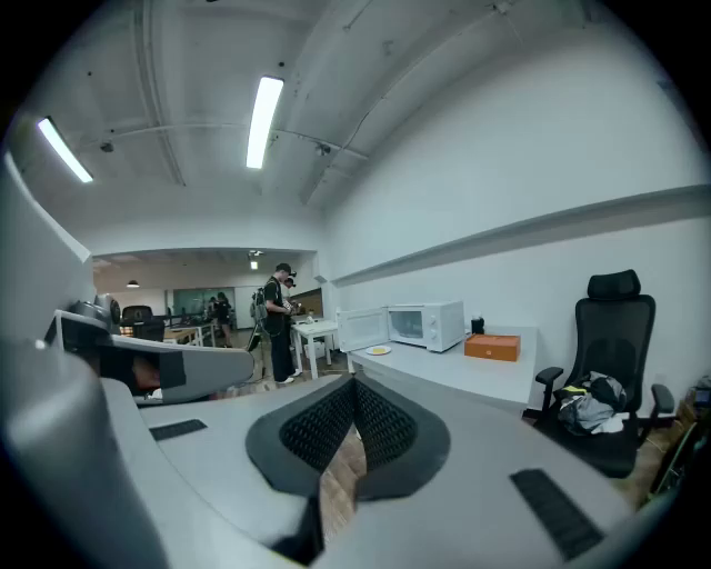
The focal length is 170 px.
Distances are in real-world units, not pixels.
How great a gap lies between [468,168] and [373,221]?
50.48 inches

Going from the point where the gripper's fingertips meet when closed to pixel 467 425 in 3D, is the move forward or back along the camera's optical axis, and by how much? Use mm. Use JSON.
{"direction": "forward", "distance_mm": 312}

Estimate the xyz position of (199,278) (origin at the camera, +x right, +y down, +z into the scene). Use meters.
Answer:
(-5.172, -0.342, 4.380)

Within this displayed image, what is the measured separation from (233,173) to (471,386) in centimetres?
389.4

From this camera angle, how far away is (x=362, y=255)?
2396 mm

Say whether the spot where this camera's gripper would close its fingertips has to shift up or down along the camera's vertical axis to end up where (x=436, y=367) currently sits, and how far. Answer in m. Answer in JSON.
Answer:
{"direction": "down", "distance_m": 0.294}

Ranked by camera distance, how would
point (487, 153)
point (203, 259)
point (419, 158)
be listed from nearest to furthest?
point (487, 153) < point (419, 158) < point (203, 259)

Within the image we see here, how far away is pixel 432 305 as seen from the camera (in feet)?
2.822

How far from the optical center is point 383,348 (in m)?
1.011

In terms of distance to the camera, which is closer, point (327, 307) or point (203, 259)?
point (327, 307)

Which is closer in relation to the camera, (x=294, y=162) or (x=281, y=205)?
(x=294, y=162)

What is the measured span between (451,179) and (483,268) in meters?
0.827

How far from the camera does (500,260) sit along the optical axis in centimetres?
108.2

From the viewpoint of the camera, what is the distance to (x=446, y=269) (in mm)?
1509

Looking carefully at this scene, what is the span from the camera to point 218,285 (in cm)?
469.7

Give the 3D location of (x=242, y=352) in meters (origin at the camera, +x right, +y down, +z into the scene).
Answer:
(-0.097, 0.055, 0.123)

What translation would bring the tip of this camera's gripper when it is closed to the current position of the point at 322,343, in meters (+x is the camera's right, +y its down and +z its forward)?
(-0.665, 1.074, 3.192)

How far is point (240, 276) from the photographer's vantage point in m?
5.136

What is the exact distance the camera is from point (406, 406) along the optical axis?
7.1 centimetres

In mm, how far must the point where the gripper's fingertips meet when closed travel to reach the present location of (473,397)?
577

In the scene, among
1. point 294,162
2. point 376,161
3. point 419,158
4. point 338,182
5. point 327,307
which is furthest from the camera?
point 327,307

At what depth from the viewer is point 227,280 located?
15.942 ft

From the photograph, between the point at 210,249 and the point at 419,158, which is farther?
the point at 210,249

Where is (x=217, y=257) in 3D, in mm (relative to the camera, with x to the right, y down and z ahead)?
(-4705, -1069, 4722)

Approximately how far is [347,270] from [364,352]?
1.936 meters

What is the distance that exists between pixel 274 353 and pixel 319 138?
115.76 inches

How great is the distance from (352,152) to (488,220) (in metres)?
1.981
